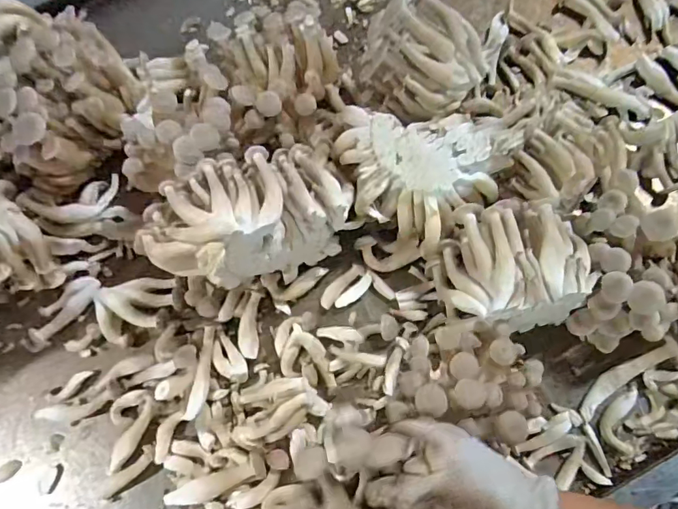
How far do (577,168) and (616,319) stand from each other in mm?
156

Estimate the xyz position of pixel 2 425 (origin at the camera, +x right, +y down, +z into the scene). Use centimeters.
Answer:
(-37.1, 19.3, 56.7)

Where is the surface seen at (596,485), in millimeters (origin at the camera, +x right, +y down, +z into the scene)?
(258, 232, 446)

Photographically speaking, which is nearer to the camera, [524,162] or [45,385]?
[524,162]

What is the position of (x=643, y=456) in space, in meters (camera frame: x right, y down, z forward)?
(0.307, 0.204, 0.447)

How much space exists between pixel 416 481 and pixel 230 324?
0.979 ft

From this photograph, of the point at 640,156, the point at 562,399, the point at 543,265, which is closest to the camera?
the point at 543,265

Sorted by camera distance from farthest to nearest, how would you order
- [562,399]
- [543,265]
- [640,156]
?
[640,156], [562,399], [543,265]

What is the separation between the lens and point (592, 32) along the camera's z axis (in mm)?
596

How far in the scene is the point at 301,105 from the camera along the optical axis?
53.2 cm

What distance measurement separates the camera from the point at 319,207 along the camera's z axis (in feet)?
1.539

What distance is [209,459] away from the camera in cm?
50.3

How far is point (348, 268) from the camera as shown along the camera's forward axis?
1.830 feet

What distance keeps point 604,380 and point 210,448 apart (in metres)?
0.415

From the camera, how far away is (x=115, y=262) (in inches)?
23.51

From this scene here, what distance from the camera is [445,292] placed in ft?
1.579

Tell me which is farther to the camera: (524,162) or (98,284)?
(98,284)

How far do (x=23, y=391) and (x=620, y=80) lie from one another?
78.8 centimetres

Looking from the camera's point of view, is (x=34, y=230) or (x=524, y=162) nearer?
(x=524, y=162)

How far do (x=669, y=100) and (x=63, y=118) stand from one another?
2.278 ft

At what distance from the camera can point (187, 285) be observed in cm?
55.3

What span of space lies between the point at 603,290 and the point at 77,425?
1.852 ft

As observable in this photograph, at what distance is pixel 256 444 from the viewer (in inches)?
18.95
